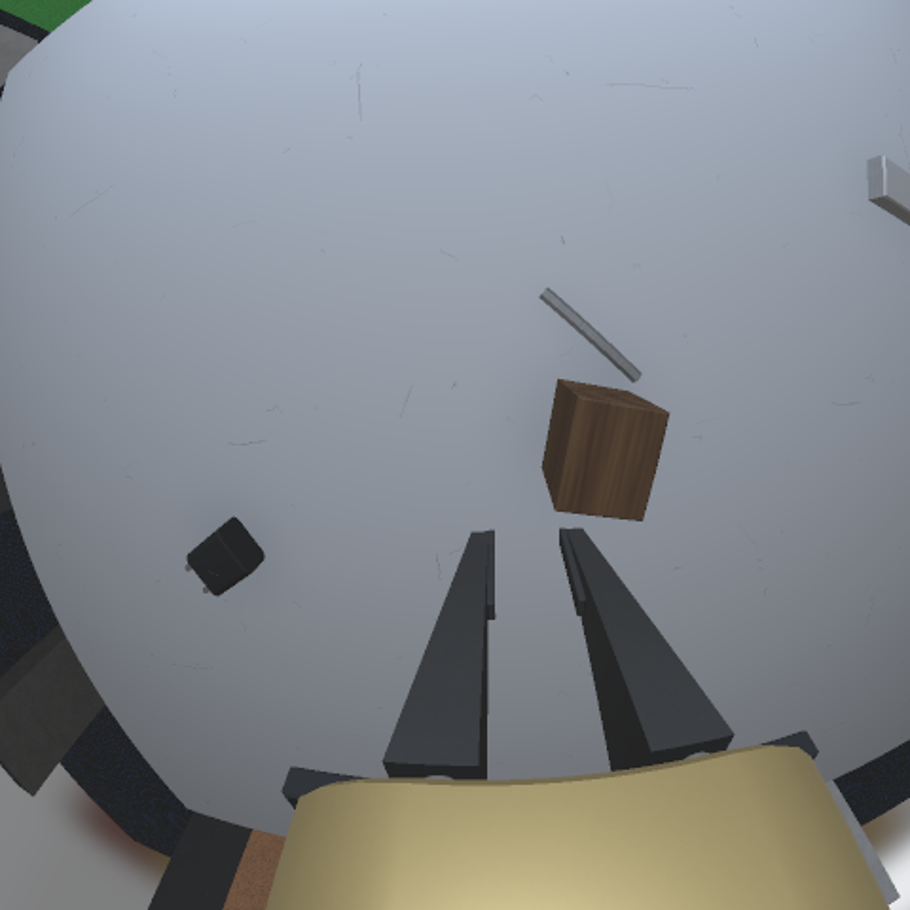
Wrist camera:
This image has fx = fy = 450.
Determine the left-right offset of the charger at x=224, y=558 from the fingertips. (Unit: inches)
6.6 in to the left
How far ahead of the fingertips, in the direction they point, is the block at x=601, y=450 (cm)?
3.4 cm
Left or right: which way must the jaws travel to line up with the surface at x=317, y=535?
left
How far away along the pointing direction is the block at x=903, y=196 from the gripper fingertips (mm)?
82 mm
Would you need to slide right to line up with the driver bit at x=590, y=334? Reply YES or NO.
YES
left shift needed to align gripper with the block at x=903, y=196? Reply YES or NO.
NO
